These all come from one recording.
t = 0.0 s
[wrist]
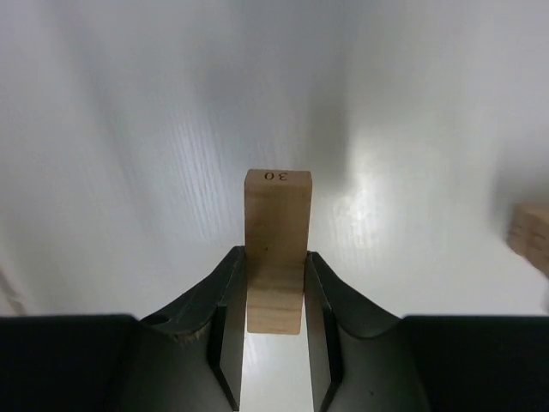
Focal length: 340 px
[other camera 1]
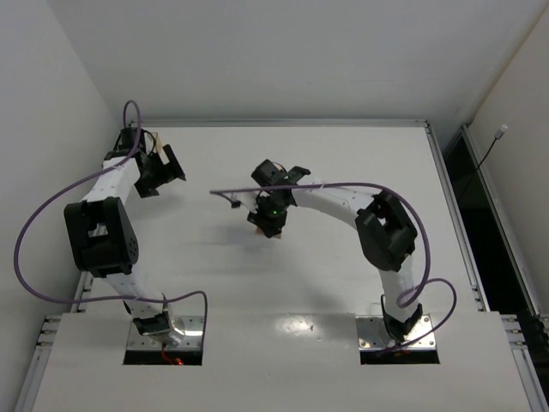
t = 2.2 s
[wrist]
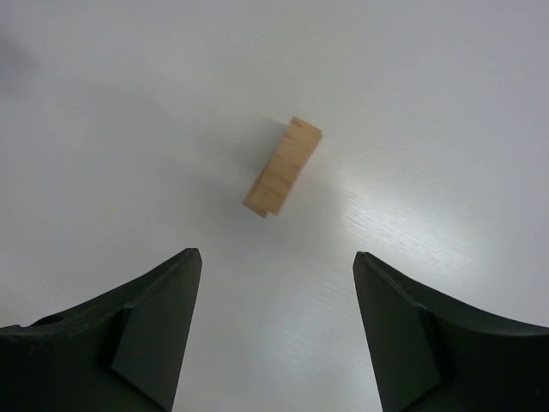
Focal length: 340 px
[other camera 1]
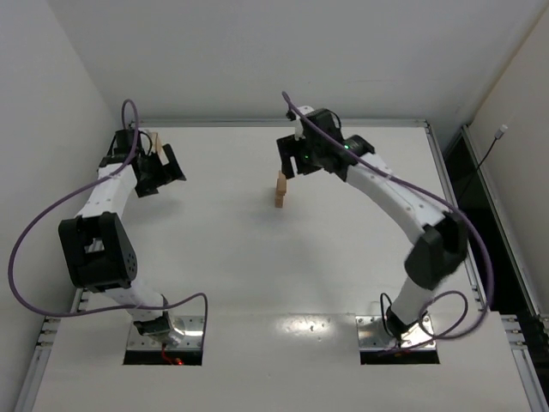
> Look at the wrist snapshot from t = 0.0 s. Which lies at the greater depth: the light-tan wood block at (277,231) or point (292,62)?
Point (292,62).
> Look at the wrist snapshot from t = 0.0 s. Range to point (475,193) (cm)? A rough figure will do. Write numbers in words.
Eighteen centimetres.
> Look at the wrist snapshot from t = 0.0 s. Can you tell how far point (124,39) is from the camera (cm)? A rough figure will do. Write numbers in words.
Seventeen centimetres.
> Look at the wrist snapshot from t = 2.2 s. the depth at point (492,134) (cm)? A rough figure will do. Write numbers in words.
Thirty-three centimetres.
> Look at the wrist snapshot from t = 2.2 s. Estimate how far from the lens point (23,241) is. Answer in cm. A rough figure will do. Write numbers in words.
Thirty-nine centimetres.
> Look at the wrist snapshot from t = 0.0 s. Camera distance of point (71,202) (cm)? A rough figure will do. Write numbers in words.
Twenty-one centimetres.
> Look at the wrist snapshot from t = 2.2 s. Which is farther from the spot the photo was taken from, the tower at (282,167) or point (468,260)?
Point (468,260).
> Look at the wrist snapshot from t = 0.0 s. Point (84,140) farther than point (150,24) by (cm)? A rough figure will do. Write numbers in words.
Three centimetres.
